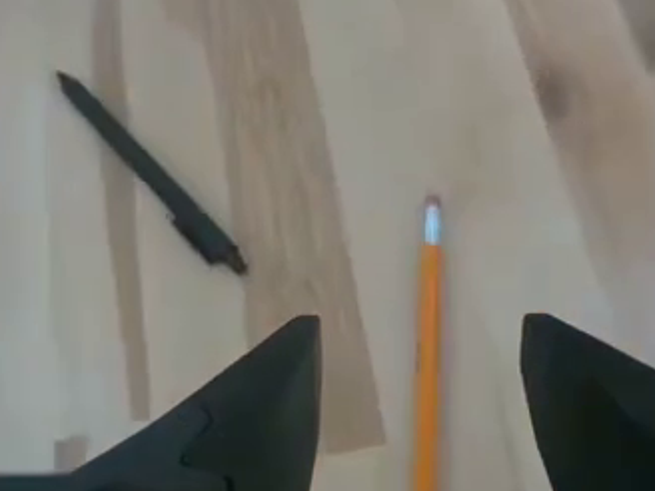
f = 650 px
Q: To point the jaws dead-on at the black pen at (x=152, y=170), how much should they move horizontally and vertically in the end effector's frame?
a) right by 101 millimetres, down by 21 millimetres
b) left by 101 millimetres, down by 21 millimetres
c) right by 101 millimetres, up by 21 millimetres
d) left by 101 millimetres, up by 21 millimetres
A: b) left by 101 millimetres, down by 21 millimetres
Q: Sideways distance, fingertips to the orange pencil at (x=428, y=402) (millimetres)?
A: Right by 14 millimetres.
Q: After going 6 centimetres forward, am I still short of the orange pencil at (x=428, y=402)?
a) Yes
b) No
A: a) Yes
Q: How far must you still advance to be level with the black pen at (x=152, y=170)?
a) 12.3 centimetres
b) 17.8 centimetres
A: b) 17.8 centimetres
